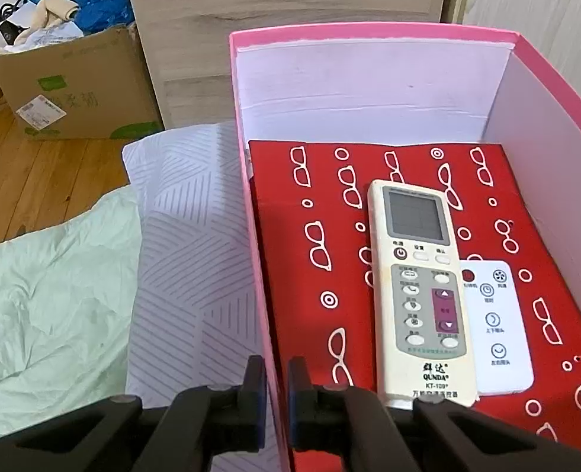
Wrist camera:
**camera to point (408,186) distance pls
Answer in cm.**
27.8

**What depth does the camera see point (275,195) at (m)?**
0.267

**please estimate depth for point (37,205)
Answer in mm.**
790

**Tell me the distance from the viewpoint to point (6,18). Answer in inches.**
28.7

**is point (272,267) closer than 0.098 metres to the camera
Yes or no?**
No

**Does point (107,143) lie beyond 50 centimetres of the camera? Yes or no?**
Yes

